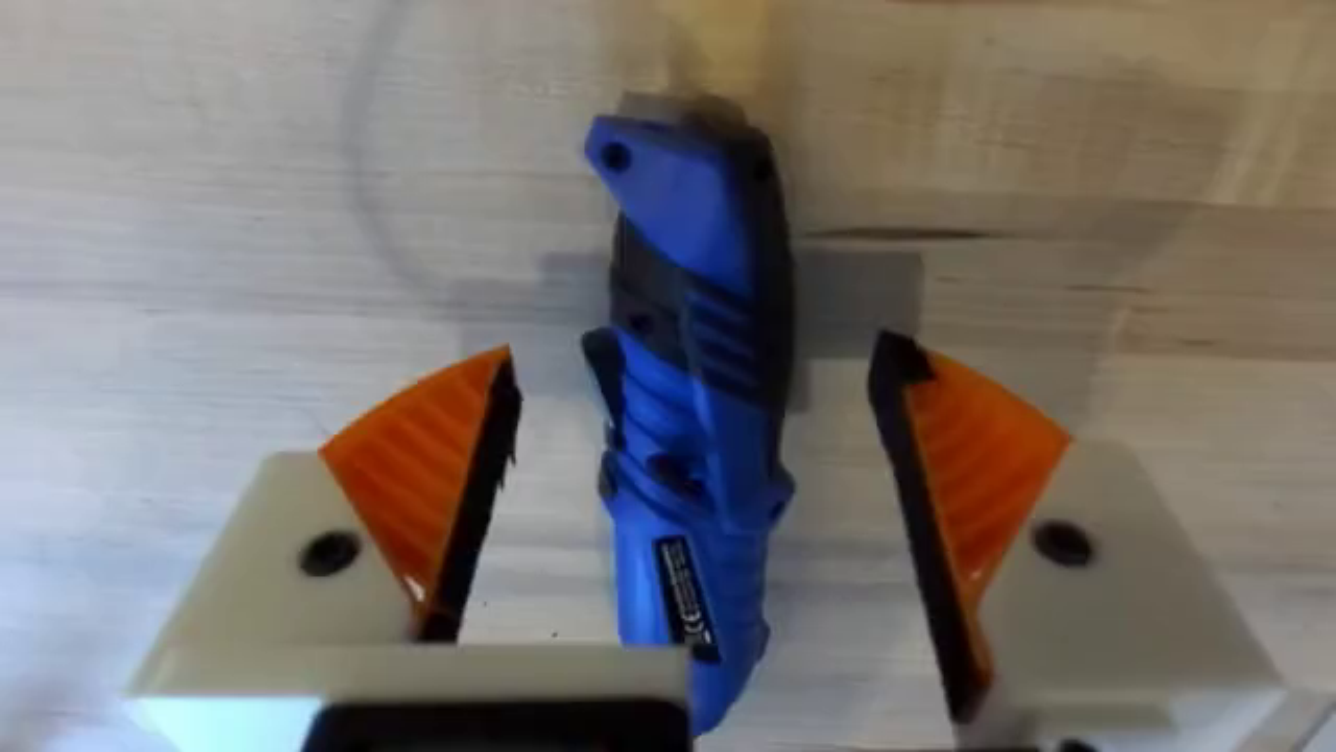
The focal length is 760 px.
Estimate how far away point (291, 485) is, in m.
0.16
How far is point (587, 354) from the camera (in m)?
0.20
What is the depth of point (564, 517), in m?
0.26
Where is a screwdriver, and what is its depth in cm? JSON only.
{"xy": [689, 397], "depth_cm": 18.9}
